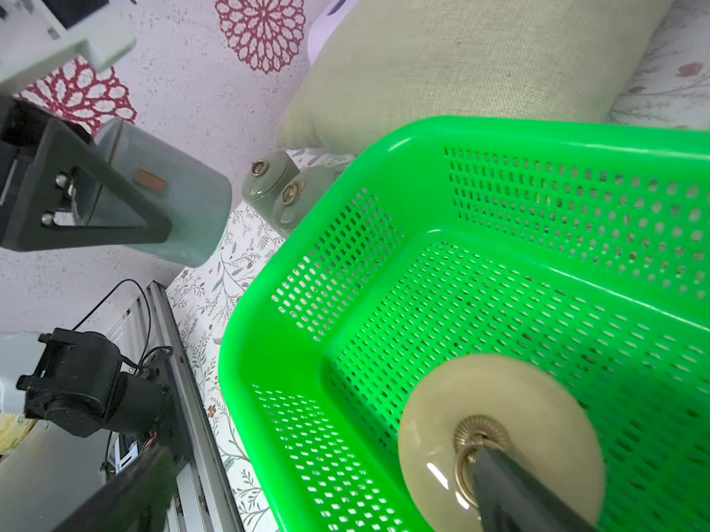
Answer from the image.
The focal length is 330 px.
[request] Side offset from my fingertips to the grey-green canister at (193,216)? Report lengths in inches.
[reply] 3.5 left
[request] Going by the picture from the wrist, should the gripper shift up or shift down to point at the grey-green canister at (193,216)?
[reply] up
[request] After a 2.6 inches push forward along its pointing axis, is the end effector still shy of the grey-green canister at (193,216)? (yes/no)
[reply] yes
